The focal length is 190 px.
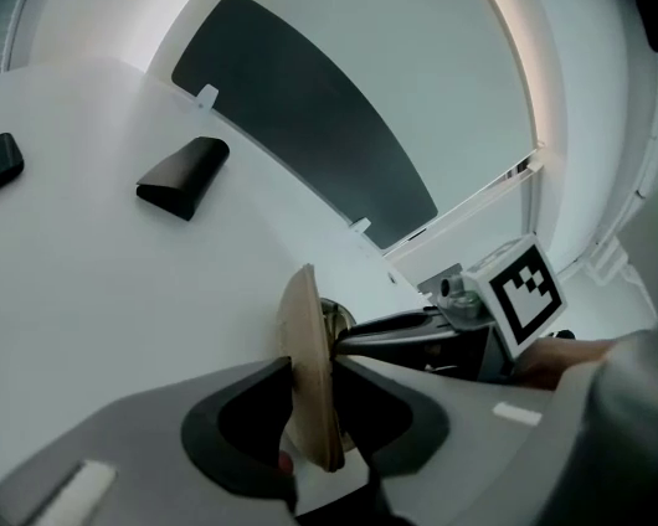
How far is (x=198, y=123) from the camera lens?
0.259m

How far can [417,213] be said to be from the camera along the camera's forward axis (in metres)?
0.582

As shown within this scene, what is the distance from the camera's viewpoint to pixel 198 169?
0.560ft

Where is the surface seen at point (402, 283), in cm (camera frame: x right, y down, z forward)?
(31.3, 8.5, 76.9)

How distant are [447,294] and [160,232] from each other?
279 millimetres

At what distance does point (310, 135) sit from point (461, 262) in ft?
4.590

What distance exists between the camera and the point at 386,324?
0.192m

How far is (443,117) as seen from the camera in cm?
52.1

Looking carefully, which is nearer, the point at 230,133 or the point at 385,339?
the point at 385,339

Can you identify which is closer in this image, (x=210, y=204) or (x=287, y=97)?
(x=210, y=204)

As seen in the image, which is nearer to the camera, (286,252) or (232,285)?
(232,285)

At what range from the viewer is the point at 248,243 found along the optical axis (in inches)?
8.62

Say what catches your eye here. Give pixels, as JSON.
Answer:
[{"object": "raised lid", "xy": [303, 333]}]

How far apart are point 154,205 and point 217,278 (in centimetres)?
10.2

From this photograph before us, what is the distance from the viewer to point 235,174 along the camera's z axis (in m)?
0.271

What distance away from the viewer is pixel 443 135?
0.573 metres

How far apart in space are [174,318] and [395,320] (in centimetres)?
20.7

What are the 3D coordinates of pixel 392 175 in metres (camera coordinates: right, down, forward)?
(0.177, -0.240, 0.480)
